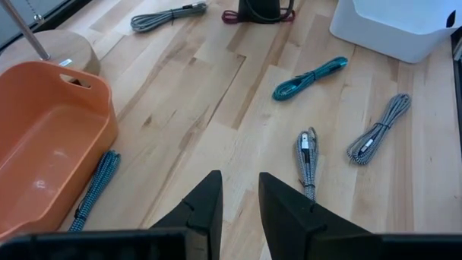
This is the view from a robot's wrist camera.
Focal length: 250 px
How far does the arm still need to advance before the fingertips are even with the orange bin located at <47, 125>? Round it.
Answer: About 0.24 m along the axis.
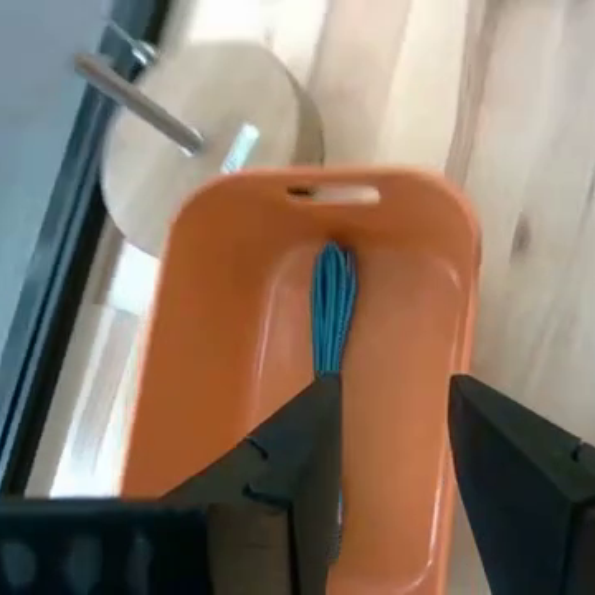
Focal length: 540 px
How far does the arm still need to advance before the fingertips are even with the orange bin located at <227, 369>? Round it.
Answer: About 0.17 m along the axis.
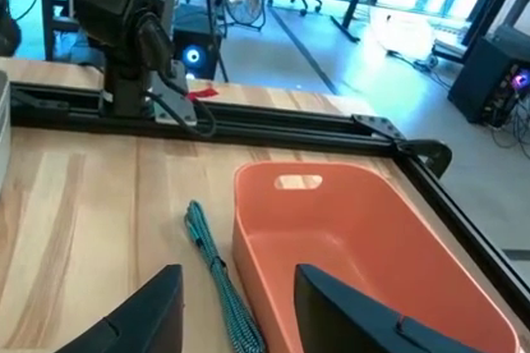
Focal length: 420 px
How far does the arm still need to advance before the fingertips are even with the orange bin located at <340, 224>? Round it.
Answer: About 0.28 m along the axis.
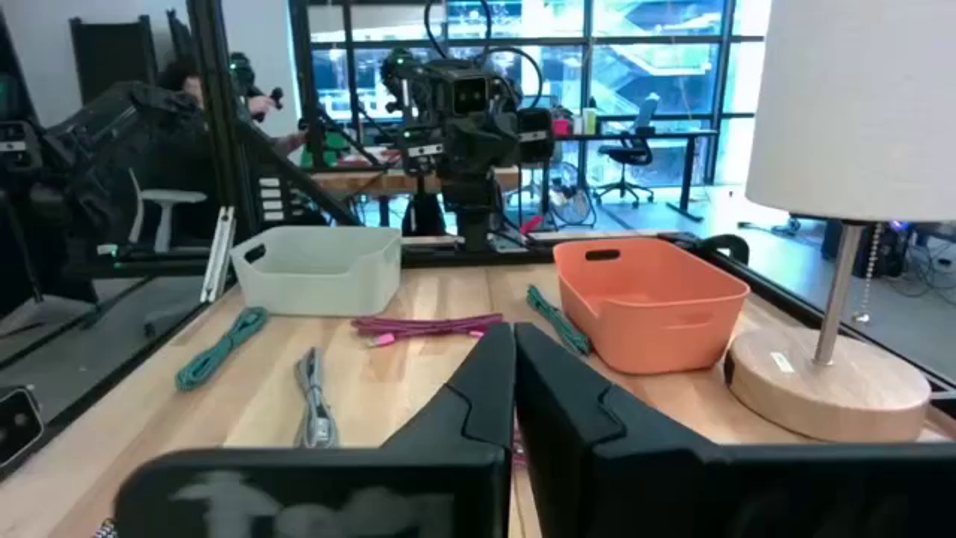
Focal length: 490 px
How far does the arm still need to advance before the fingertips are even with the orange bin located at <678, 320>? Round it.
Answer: About 0.29 m along the axis.
